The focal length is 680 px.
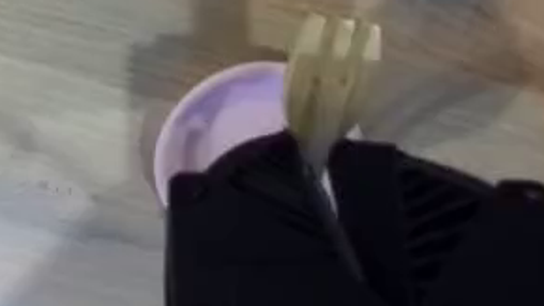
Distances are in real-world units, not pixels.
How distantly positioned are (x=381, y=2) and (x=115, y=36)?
0.100 metres

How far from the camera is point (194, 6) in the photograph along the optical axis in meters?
0.243

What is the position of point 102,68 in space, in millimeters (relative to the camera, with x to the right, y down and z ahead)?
(-62, -31, 244)

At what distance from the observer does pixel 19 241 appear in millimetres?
266

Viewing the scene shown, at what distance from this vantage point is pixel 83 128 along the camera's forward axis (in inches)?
9.94

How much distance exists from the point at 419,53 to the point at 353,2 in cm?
3.5

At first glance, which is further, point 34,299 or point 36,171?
point 34,299

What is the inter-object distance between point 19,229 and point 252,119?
103 millimetres

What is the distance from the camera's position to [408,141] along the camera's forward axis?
28.9cm

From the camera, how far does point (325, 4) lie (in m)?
0.255

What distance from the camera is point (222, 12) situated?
24.7cm

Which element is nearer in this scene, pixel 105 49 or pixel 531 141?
pixel 105 49

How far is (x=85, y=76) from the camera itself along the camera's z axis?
24.4cm

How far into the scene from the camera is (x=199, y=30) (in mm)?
247

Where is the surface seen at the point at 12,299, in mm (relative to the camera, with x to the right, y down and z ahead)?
(-108, 61, 277)

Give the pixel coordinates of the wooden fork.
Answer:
(331, 79)

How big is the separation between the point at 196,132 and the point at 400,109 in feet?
0.272
